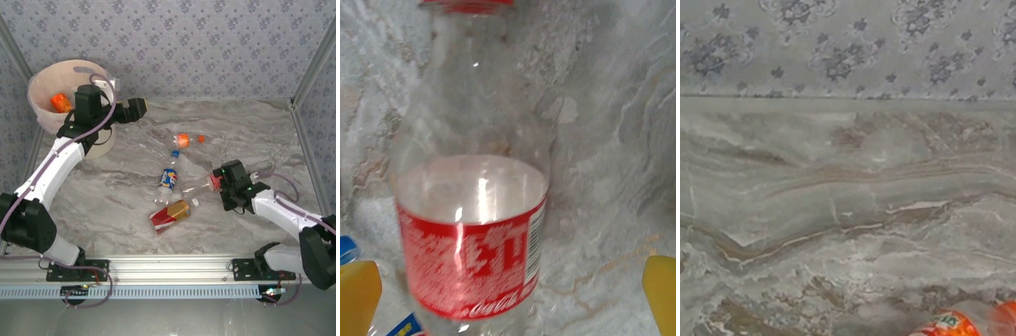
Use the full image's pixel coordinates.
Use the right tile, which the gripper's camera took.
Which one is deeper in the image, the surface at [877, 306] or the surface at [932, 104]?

surface at [932, 104]

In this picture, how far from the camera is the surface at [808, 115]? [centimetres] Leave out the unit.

52.5

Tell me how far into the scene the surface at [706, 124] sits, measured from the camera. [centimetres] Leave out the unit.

48.3

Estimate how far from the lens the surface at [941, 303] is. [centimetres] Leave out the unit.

45.1

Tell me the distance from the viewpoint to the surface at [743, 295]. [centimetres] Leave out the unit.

40.9

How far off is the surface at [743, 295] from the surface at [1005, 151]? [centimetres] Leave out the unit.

31.6

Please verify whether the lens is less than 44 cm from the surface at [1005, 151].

No.

